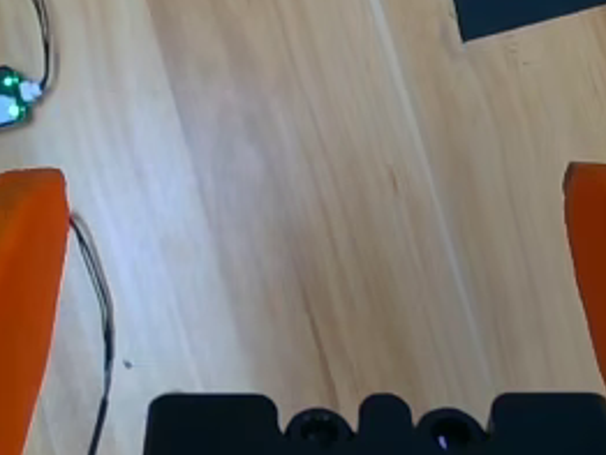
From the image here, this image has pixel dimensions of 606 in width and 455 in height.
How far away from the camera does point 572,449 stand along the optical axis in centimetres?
8.0

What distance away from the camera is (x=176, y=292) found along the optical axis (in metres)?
0.365

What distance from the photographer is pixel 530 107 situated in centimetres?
36.6

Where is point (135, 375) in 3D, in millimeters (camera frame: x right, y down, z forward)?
(-67, 58, 365)

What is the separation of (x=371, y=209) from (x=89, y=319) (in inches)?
4.76

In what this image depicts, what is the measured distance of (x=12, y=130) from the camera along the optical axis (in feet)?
1.189

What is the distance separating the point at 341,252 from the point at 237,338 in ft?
0.176

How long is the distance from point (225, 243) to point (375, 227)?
0.060m

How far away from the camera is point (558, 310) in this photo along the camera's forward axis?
0.368 meters

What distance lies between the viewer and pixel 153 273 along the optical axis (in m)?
0.365

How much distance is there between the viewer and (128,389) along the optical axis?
0.365m

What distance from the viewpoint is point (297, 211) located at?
14.38 inches

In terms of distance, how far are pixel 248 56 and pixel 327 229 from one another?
77 millimetres

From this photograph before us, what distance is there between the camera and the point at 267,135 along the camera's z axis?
0.365 m

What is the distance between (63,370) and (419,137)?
0.170 meters

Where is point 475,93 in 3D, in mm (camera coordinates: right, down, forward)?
(70, -54, 366)

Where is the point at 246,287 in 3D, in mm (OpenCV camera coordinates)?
(-23, 23, 365)
